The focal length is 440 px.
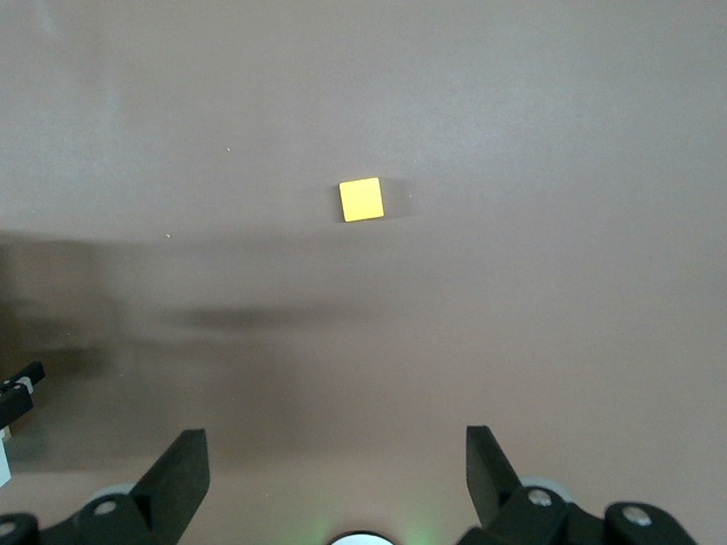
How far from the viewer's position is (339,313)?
640 mm

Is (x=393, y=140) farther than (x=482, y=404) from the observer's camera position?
No

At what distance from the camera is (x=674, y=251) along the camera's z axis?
0.595m

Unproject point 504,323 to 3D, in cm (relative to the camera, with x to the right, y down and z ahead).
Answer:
(19.9, 7.0, 63.1)

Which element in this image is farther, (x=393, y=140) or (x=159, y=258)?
(x=159, y=258)

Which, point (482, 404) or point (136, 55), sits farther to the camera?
point (482, 404)

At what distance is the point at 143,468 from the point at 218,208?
45.4 cm

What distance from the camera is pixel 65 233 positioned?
63.3 centimetres

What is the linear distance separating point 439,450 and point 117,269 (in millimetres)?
557

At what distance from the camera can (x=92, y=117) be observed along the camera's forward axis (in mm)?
595

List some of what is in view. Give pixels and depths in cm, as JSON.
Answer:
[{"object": "block", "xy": [361, 200], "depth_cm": 56.2}]

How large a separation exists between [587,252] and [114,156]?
2.193 feet

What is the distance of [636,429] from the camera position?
658mm

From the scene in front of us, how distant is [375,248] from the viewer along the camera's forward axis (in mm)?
616

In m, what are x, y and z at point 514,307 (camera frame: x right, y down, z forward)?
(0.210, 0.047, 0.625)

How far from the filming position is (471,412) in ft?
2.183

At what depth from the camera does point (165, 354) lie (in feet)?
2.197

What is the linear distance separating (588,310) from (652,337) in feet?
0.336
